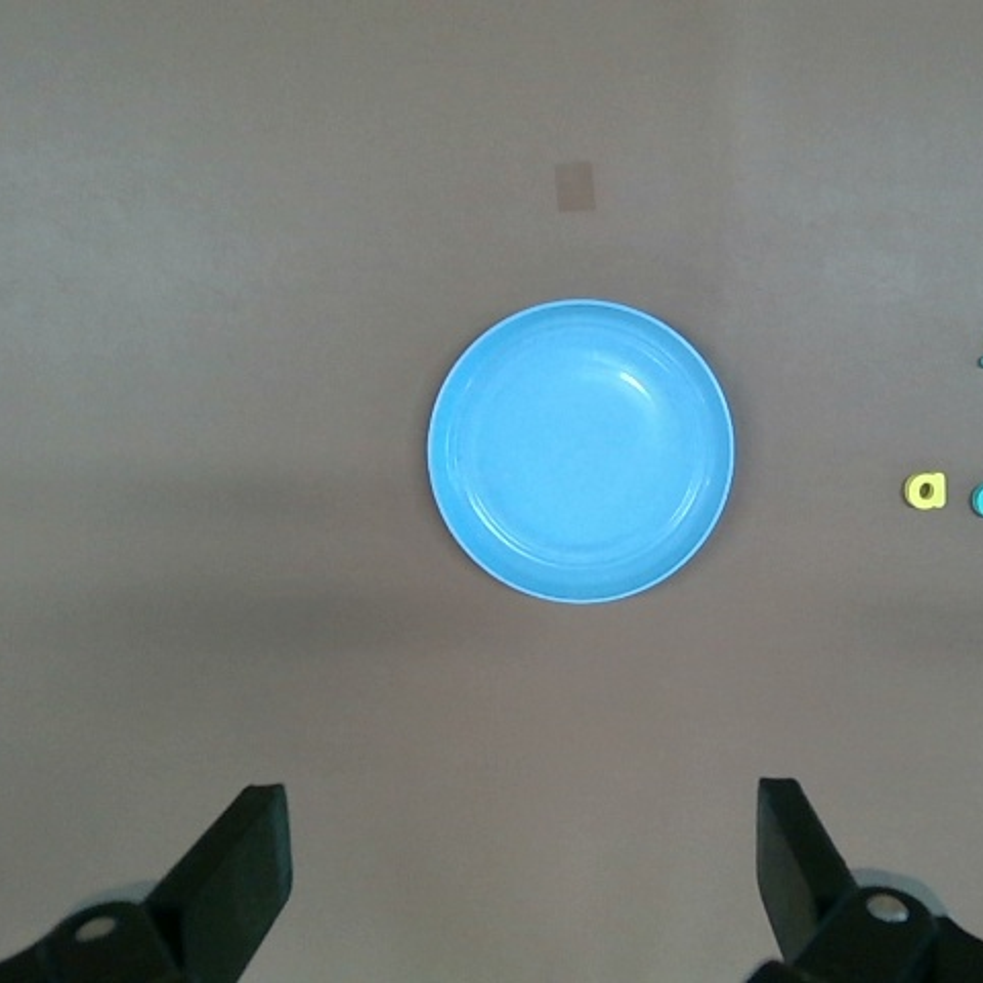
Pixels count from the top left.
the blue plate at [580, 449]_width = 20.0 cm
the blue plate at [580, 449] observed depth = 53.5 cm
